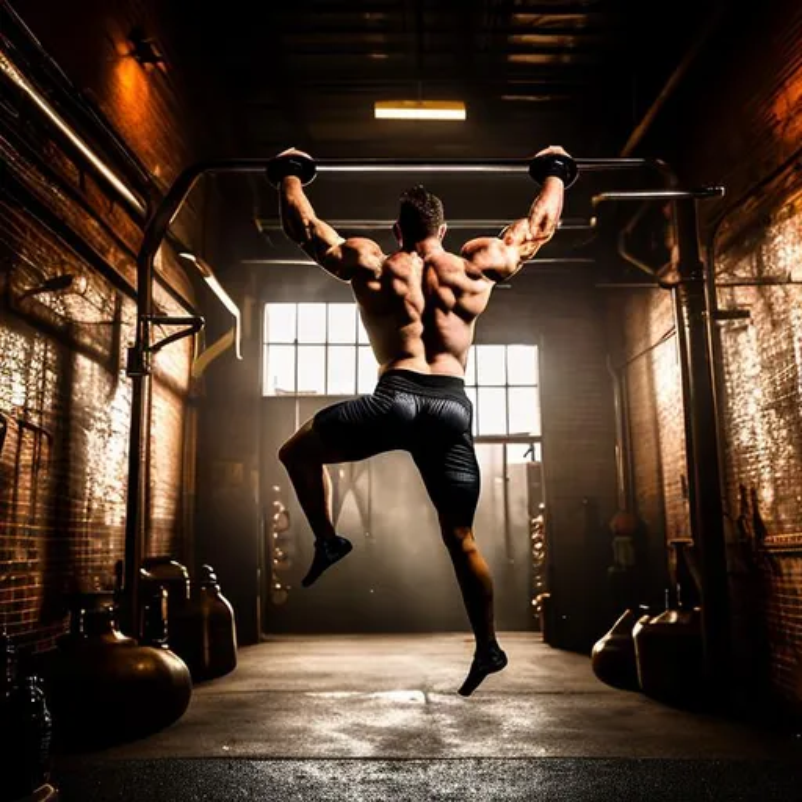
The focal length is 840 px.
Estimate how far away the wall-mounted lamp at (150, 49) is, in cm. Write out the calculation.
Opposite edges: (128, 34), (167, 71)
Physical size ≈ 39.9 cm
Apparent size = √((167 − 128)² + (71 − 34)²) = 54 px
Distance from the camera = focal length × physical size ÷ apparent size = 840 × 39.9 ÷ 54 = 620.7 cm
